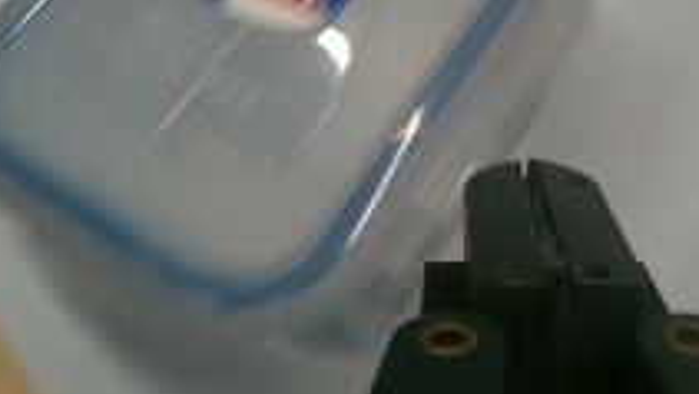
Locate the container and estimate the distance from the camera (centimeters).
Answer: [276, 54], 13 centimeters
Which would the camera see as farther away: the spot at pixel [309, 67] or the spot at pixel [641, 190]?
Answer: The spot at pixel [641, 190]
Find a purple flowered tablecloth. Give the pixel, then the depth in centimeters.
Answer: No purple flowered tablecloth in view
